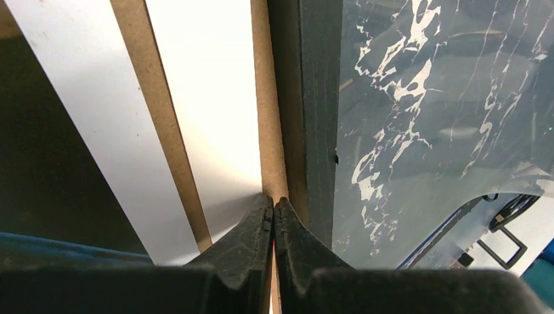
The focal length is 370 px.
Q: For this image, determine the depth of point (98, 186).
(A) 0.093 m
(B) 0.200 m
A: A
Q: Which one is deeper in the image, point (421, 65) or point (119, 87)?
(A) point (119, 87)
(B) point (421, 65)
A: B
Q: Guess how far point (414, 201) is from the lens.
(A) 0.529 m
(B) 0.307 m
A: B
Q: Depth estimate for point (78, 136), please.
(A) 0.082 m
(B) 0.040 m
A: A
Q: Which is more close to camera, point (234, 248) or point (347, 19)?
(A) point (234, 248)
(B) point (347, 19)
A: A
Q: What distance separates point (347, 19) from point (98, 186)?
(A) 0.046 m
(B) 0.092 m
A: B
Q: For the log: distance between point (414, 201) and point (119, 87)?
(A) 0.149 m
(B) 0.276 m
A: B
